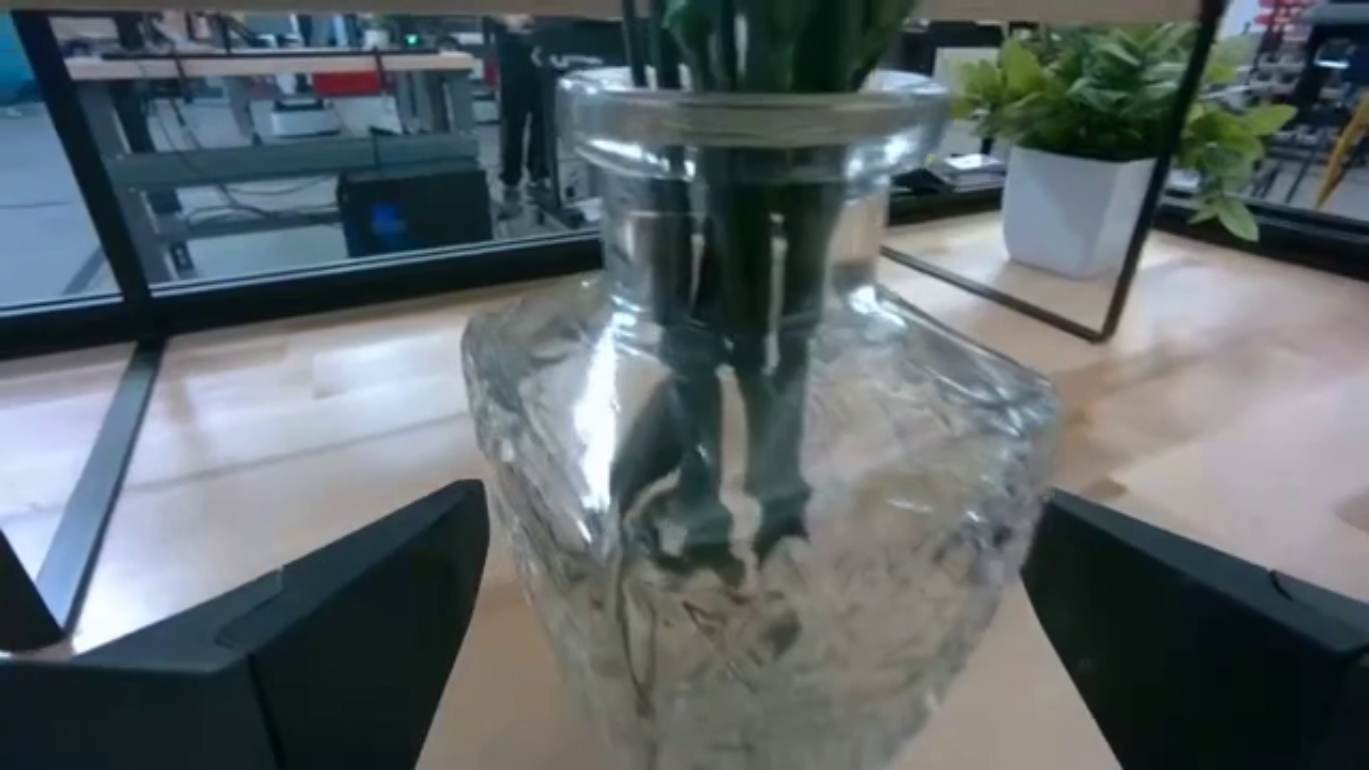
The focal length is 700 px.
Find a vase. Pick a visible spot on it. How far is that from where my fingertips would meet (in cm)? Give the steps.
Where the fingertips would meet: pixel (754, 512), depth ≈ 11.0 cm
Vase: pixel (1072, 195), depth ≈ 38.5 cm
Forward = object depth − fingertip depth = 38.5 − 11.0 = 27.5 cm
Right of the fingertips ≈ 20.4 cm
Down from the fingertips ≈ -12.8 cm
Total distance = √(forward² + right² + down²) = √(27.5² + 20.4² + (-12.8)²) = 36.6 cm
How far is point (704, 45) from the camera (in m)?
0.08
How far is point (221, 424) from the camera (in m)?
0.26
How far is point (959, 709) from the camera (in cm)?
15.3
